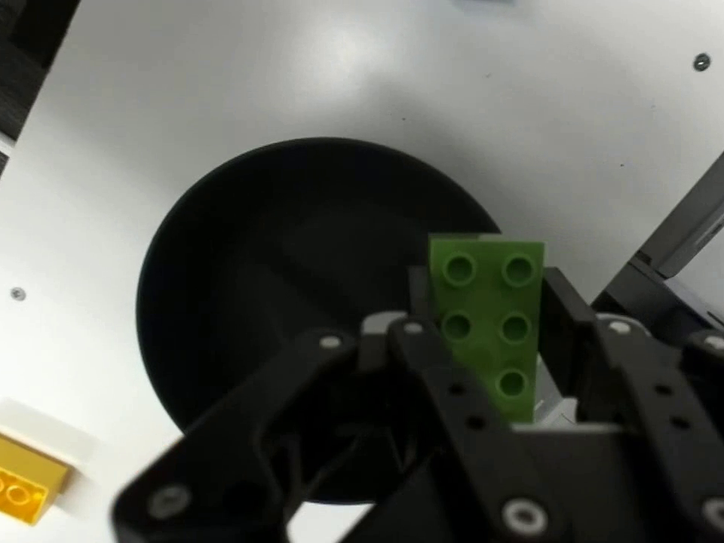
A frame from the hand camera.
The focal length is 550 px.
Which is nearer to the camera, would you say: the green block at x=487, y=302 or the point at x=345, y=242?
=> Looking at the green block at x=487, y=302 and the point at x=345, y=242, the camera sits closer to the green block at x=487, y=302.
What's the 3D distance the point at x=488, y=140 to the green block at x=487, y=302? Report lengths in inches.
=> The point at x=488, y=140 and the green block at x=487, y=302 are 5.4 inches apart.
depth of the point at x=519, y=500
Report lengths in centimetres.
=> In camera coordinates, the point at x=519, y=500 has a depth of 6.9 centimetres.
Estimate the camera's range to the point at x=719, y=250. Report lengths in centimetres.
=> Measured from the camera, the point at x=719, y=250 is 69.8 centimetres away.
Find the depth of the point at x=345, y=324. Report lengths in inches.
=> The point at x=345, y=324 is at a depth of 11.7 inches.
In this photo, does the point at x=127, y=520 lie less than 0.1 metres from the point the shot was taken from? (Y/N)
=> Y
